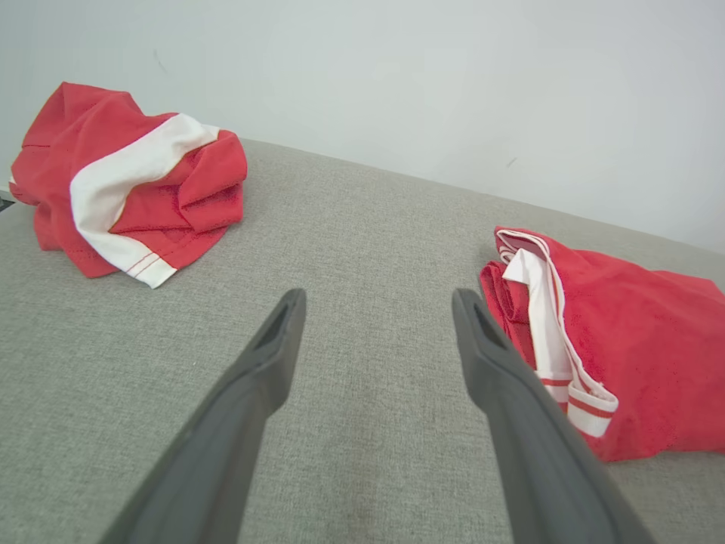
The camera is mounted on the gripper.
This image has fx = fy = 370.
Operator: Compared with pixel (288,505), is pixel (141,236) closer to the camera?
Robot: No
Operator: How much distance separates the camera from the garment near (648,355) in centimeters? Reply in plain English.
Robot: It's 20.6 centimetres away.
Operator: distance from camera to pixel (621,190) in centimeters? Reply in plain English.
Robot: Maybe 59.8 centimetres.
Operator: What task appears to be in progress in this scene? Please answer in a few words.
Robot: Handling or folding cloth items
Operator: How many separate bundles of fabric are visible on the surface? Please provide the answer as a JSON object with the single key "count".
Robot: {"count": 2}
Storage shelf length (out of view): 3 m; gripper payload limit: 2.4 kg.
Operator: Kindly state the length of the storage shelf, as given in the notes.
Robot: The storage shelf is 3 m long.
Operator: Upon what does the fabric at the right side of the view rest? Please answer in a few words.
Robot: A grey, textured surface
